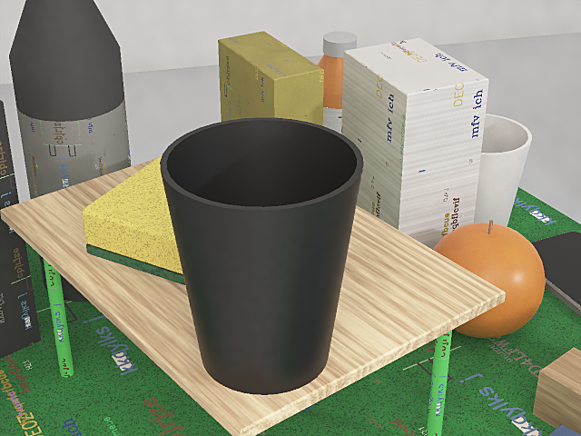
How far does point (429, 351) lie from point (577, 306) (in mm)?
123

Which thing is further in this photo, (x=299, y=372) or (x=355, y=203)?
(x=299, y=372)

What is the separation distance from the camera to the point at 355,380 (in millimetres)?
489

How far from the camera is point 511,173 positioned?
0.780m

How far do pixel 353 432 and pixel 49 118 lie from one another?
0.292m

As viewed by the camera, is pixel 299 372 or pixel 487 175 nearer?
pixel 299 372

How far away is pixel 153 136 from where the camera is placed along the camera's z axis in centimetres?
305.4

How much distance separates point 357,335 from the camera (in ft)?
1.672

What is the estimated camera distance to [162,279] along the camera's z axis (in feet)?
1.819

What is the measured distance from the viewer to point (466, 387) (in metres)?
0.665

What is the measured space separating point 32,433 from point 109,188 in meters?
0.163

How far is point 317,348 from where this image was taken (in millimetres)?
466

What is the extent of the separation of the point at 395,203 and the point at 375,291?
0.183 meters

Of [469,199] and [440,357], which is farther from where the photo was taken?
[469,199]

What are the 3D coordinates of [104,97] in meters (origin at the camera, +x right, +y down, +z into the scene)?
(-0.128, -0.083, 0.680)

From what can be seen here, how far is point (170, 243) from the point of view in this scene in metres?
0.539

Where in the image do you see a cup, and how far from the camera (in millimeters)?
(262, 254), 417 millimeters

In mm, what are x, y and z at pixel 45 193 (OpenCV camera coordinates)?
(-175, -18, 707)
